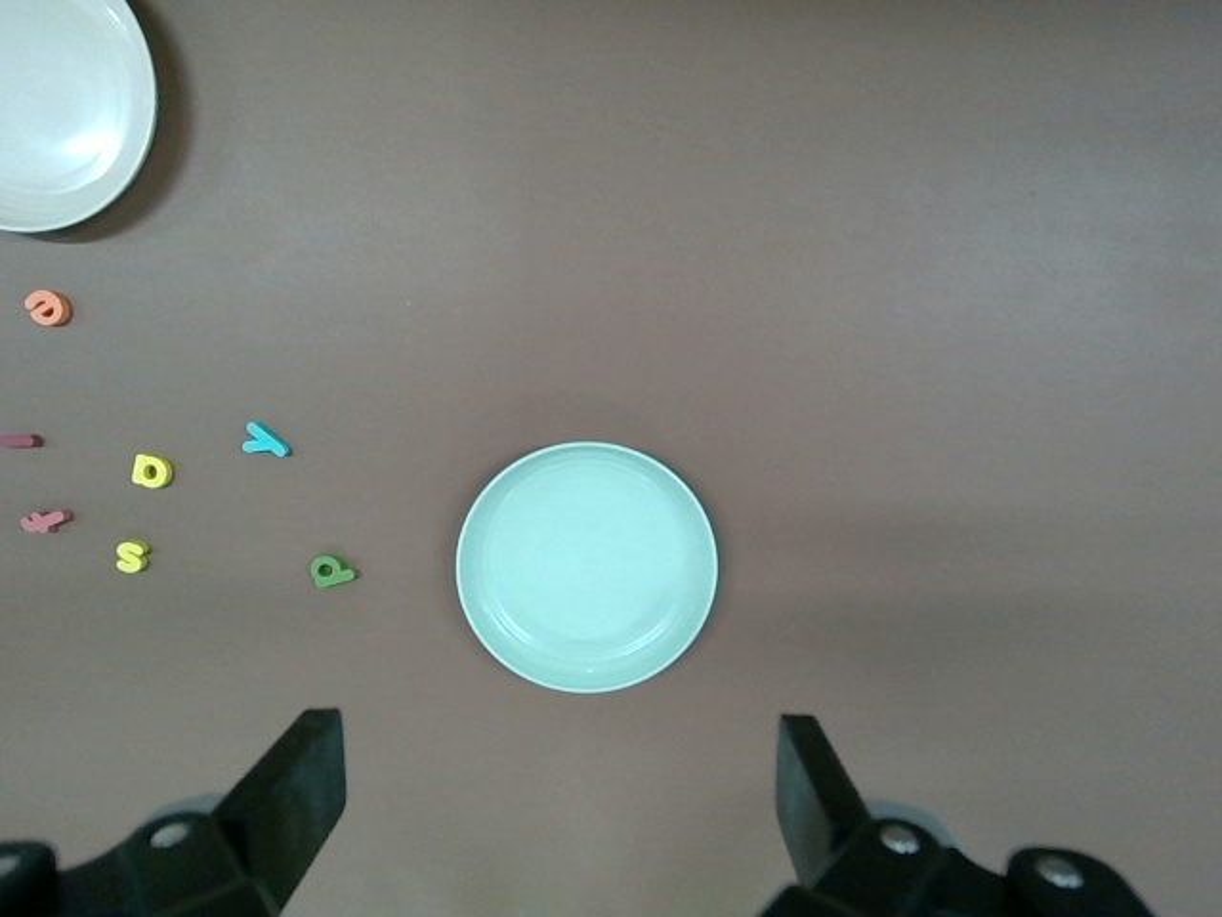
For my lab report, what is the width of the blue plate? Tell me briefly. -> The true width of the blue plate is 7.8 in.
